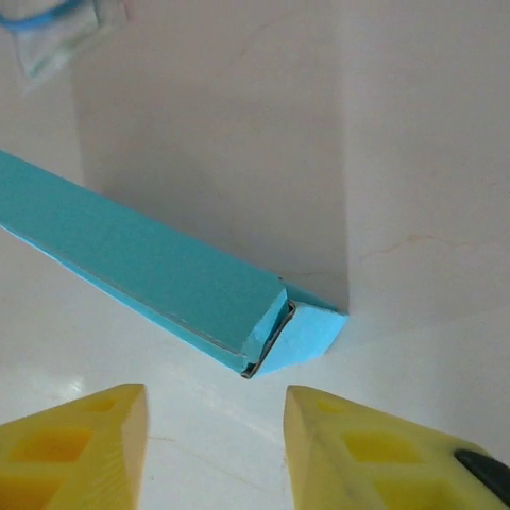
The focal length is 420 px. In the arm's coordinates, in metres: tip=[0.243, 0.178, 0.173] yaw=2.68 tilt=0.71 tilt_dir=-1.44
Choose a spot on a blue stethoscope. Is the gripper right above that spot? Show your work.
Blue stethoscope: at (49, 16)
Going straight down, the gripper lands at: (287, 367)
Gap right in the image ≈ -0.229 m
Gap up in the image ≈ 0.261 m
Image right, in the arm's axes = (cos(yaw), sin(yaw)) = (cos(2.68), sin(2.68)) = (-0.895, 0.445)
Image up, in the arm's axes = (-sin(yaw), cos(yaw)) = (-0.445, -0.895)
Move = gap right × image right + gap up × image up = -0.229 × (-0.895, 0.445) + 0.261 × (-0.445, -0.895) = (0.089, -0.336) m
New position = tip + move = (0.243, 0.178) + (0.089, -0.336) = (0.332, -0.158) m
Length of the move = √(0.089² + (-0.336)²) = 0.348 m
Lined up (within 0.02 m)? 0.348 ≥ 0.02, so no
